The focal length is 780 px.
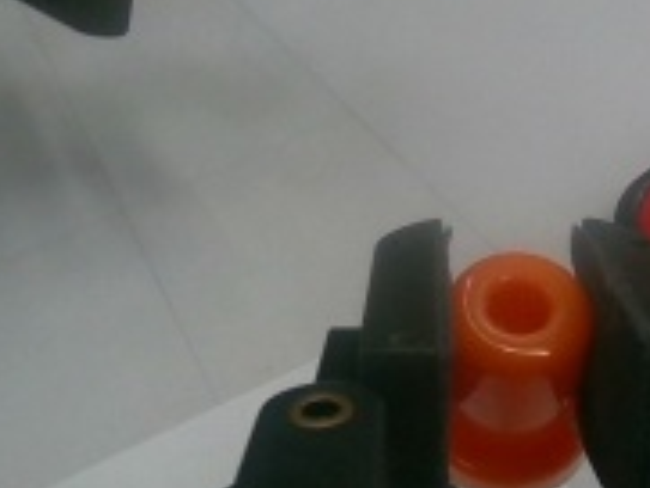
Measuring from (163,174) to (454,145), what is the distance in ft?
0.356

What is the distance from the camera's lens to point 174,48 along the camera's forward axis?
37.6 centimetres

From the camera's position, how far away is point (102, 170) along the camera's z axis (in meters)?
0.311

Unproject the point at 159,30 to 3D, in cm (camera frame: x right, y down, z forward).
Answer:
(-7.8, -10.4, 39.4)

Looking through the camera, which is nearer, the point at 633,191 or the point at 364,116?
the point at 633,191

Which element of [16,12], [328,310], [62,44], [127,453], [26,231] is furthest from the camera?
[16,12]

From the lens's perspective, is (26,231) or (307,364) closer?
(307,364)

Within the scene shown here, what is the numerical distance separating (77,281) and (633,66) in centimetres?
21.6

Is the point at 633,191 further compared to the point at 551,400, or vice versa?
the point at 633,191

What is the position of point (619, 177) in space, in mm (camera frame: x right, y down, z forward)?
(97, -22, 245)

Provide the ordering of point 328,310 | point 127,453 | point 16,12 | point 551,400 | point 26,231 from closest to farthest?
point 551,400, point 127,453, point 328,310, point 26,231, point 16,12

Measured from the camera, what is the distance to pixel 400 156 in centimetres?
27.9

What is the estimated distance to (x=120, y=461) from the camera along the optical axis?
0.208 m

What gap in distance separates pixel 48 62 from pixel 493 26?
0.685 feet

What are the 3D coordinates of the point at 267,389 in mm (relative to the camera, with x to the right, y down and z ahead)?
(-14, 39, 215)

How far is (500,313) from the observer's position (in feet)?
0.275

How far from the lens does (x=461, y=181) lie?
26.2 centimetres

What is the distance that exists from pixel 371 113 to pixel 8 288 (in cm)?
14.0

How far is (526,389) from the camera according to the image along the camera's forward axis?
82 mm

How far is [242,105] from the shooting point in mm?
327

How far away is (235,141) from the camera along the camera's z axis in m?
0.309

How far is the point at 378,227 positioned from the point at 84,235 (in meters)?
0.103
